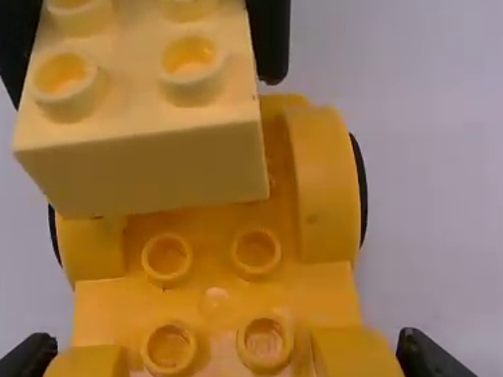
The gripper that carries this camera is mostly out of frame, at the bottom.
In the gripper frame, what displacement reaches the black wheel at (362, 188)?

Right 2.7 cm, up 2.5 cm, forward 2.1 cm

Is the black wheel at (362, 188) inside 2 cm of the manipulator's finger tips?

No

